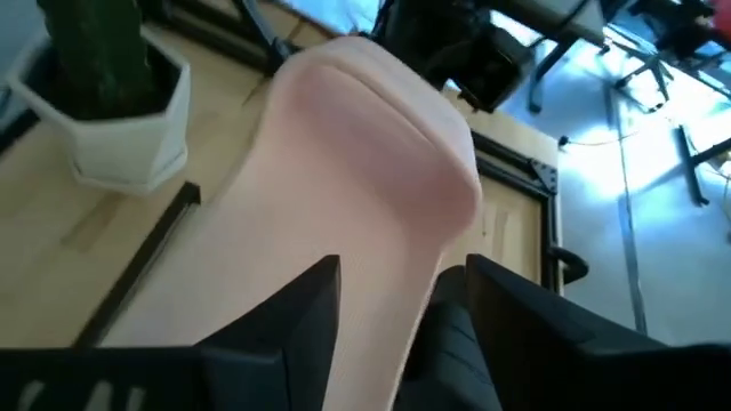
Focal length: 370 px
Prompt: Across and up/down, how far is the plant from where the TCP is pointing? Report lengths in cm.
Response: left: 25.0 centimetres, up: 4.2 centimetres

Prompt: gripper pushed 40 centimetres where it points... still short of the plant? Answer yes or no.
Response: no

